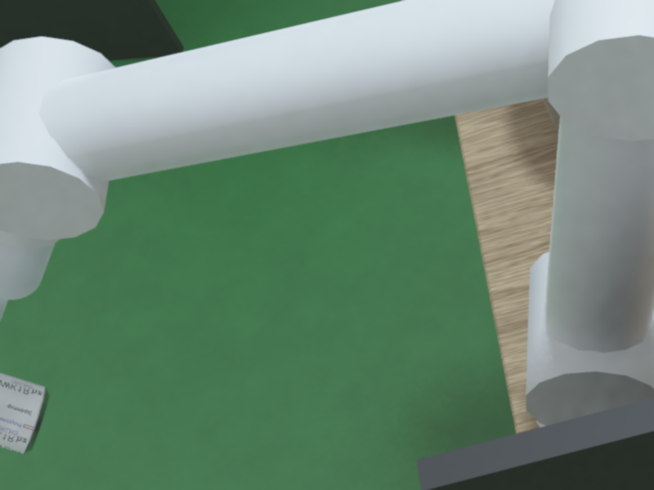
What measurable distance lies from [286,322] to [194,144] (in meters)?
1.39

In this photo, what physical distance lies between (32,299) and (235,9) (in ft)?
1.72

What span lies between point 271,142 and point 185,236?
5.060ft

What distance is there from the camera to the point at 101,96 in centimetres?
129.2

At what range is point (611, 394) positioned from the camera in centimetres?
136.1

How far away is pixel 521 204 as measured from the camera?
1610 mm

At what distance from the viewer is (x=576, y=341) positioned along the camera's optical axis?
1.34 meters

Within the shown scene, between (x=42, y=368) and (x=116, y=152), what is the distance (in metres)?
1.47

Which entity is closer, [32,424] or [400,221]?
[32,424]

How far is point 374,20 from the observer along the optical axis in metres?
1.17

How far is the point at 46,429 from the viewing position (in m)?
2.67

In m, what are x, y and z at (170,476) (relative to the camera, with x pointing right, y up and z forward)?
(-0.196, -0.291, 2.572)

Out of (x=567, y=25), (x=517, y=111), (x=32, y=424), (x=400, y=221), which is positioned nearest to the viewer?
(x=567, y=25)

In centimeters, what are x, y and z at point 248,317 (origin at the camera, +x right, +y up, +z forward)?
(-10.3, -9.4, 266.5)

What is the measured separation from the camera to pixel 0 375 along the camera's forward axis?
1549 millimetres

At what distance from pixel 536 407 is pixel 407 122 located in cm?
28.5

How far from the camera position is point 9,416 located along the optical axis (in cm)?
153.1

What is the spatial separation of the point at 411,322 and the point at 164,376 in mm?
334

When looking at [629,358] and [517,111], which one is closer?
[629,358]

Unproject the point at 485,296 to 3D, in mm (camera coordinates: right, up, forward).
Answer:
(198, -64, 2566)

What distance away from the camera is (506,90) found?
1.13 meters

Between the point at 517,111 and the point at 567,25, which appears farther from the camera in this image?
the point at 517,111

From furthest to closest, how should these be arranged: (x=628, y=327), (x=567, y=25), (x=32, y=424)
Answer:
(x=32, y=424) → (x=628, y=327) → (x=567, y=25)
